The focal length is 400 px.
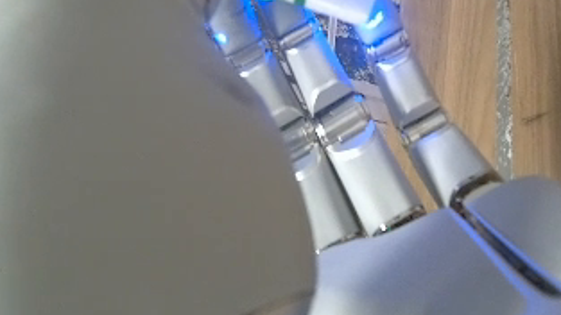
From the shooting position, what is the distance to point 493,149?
0.998ft

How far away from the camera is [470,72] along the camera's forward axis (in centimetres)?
36.3

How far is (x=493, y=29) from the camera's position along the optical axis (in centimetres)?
33.8

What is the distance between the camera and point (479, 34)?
36.0 centimetres

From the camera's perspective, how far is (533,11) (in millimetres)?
285

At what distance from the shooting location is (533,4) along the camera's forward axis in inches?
11.27

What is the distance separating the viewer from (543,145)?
0.815ft

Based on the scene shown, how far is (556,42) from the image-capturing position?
254 millimetres
